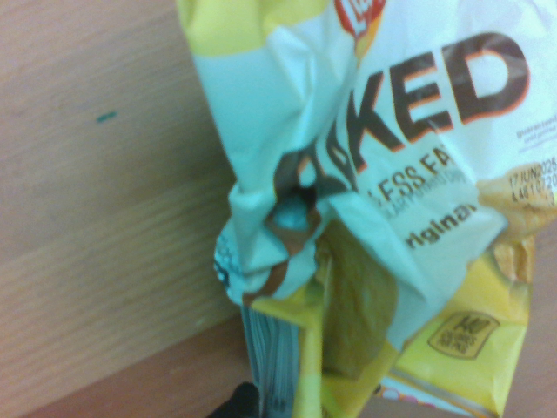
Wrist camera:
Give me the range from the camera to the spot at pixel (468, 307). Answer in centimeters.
Roughly 15.3 cm from the viewpoint.

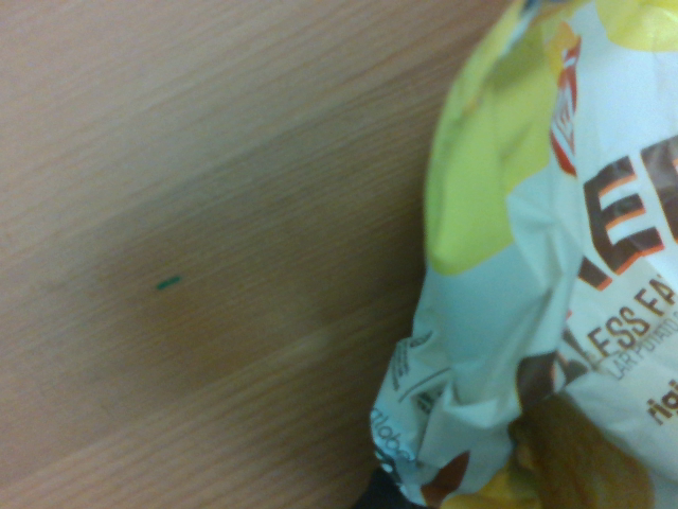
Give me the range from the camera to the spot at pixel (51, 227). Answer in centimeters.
Roughly 13.4 cm from the viewpoint.

